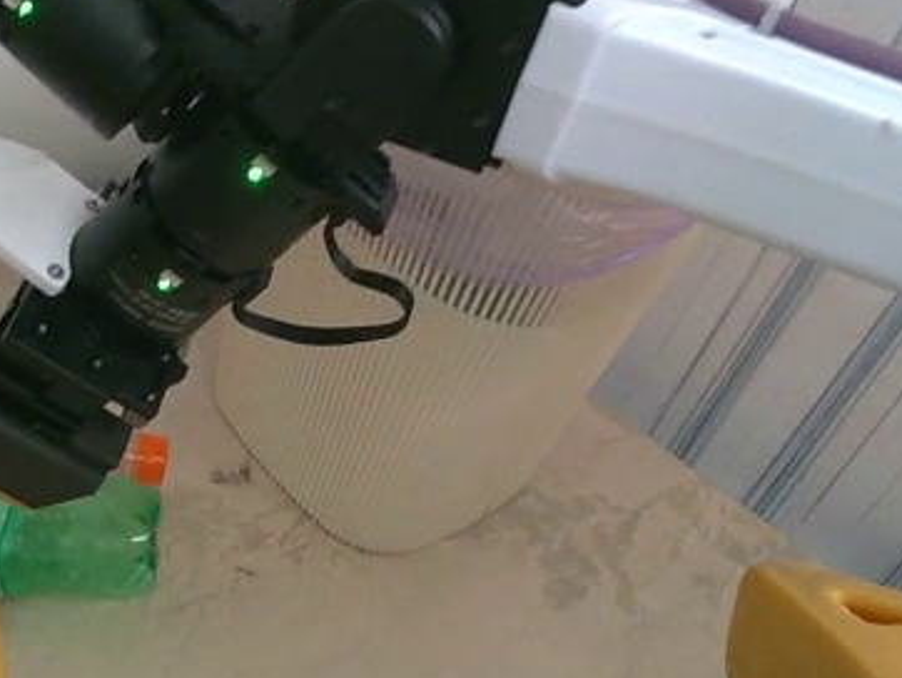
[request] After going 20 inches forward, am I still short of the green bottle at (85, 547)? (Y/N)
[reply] N
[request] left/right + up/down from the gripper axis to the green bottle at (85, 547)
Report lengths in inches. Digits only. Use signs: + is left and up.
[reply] +5.3, -10.6
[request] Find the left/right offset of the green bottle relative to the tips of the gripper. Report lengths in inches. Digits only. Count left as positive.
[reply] +5.3
